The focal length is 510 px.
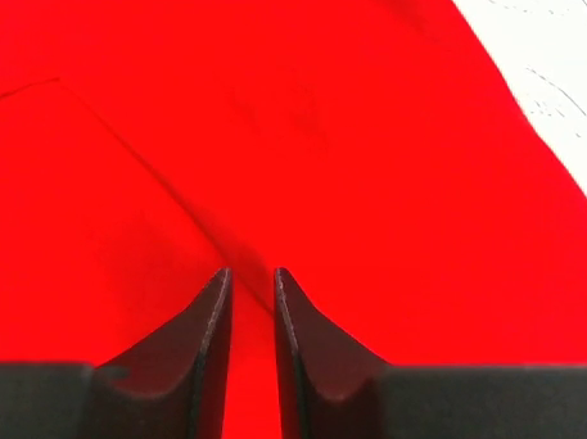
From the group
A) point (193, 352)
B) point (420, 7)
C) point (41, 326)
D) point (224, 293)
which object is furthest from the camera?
point (41, 326)

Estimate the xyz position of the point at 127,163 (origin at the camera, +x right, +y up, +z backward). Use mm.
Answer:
(-56, 19, -167)

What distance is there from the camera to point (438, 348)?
0.185 metres

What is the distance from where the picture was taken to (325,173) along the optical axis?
0.170 metres

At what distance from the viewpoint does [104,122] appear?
0.164 meters

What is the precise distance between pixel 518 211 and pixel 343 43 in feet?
0.259

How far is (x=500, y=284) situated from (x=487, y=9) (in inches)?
3.60

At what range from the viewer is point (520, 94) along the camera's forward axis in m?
0.173

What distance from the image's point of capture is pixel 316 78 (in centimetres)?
16.2

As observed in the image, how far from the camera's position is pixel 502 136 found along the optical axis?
0.166m

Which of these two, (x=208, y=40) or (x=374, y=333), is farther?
(x=374, y=333)

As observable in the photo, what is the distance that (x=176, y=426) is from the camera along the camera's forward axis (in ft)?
0.163

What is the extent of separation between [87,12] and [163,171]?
0.188 feet

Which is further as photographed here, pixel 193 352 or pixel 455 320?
pixel 455 320

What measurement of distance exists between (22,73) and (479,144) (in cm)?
15.2

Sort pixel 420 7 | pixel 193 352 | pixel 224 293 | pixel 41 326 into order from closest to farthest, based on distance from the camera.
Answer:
pixel 193 352 → pixel 224 293 → pixel 420 7 → pixel 41 326

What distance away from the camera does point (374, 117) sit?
164 mm

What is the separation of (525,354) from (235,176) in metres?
0.120

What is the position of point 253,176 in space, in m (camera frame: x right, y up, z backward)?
(-0.014, 0.014, -0.169)

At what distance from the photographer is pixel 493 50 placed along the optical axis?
0.169 meters

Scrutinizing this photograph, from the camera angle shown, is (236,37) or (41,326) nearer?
(236,37)

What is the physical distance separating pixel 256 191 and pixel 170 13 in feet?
0.209

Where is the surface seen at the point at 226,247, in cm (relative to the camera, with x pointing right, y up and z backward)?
(-2.3, -0.9, -17.4)
